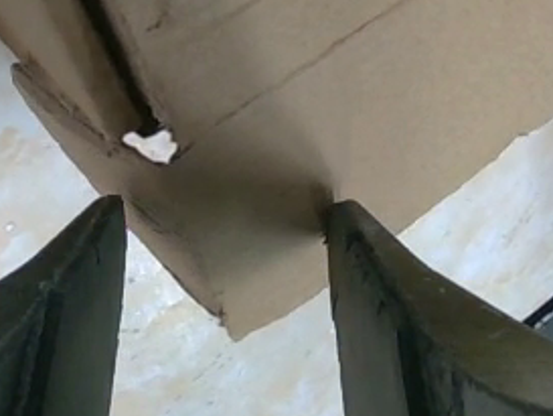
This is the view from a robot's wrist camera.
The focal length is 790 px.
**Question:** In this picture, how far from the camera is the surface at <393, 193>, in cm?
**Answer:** 17

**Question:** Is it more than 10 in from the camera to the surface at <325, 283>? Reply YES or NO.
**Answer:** NO

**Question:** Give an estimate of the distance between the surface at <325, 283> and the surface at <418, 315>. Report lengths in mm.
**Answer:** 78

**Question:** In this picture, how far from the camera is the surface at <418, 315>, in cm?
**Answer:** 10

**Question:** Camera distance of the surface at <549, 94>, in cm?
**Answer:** 19

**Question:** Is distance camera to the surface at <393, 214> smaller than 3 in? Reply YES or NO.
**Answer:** NO

